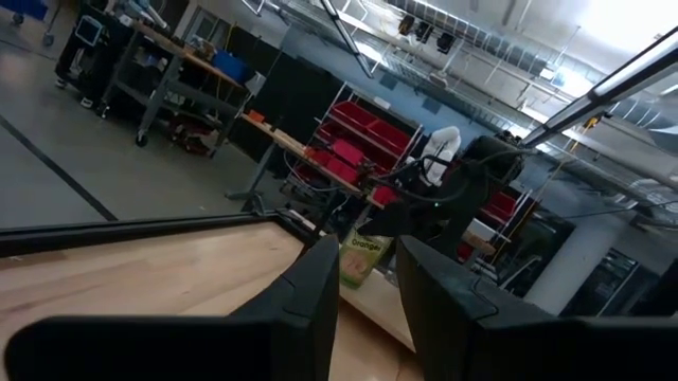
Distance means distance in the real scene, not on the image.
The spot at pixel (x=460, y=101) and the spot at pixel (x=646, y=28) are 2.11 m apart.
The spot at pixel (x=36, y=185) and the spot at pixel (x=302, y=268) are 2.60 m apart.
The spot at pixel (x=514, y=225) and the spot at pixel (x=239, y=23) are 4.77 m apart.
The spot at pixel (x=529, y=113) sits 4.06 m from the camera.
The distance from the camera to the spot at pixel (x=36, y=185) is 1.99 m.
From the lens, the spot at pixel (x=239, y=23) is about 4.90 m away.
